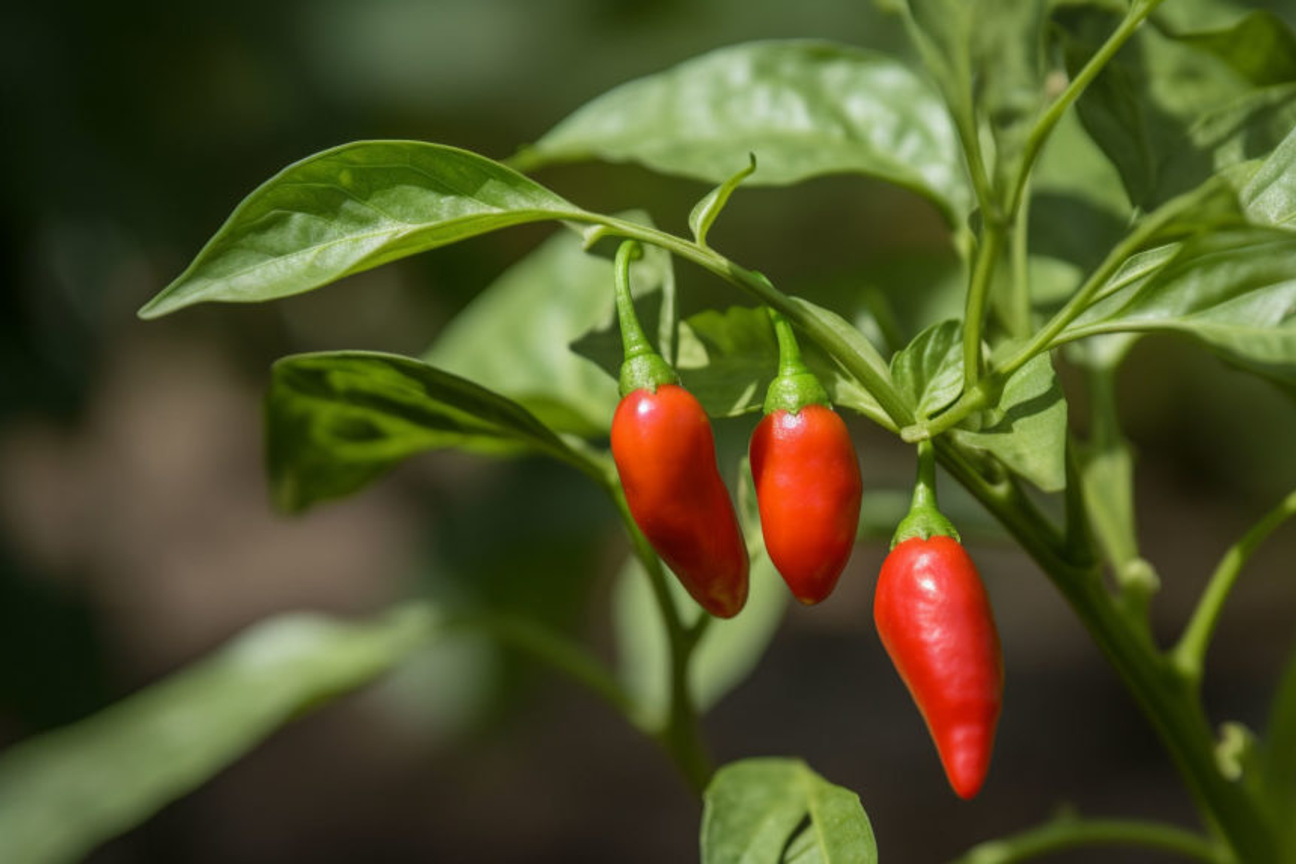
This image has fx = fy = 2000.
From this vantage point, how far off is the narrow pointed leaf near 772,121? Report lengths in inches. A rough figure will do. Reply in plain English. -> The narrow pointed leaf near 772,121 sits about 13 inches away.
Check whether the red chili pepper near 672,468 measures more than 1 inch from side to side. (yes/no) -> no
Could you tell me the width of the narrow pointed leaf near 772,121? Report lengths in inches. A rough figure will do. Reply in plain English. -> About 1 inch.
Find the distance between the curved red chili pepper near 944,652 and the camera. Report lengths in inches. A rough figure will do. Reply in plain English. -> About 10 inches.
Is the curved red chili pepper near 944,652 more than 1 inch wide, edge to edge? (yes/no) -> no
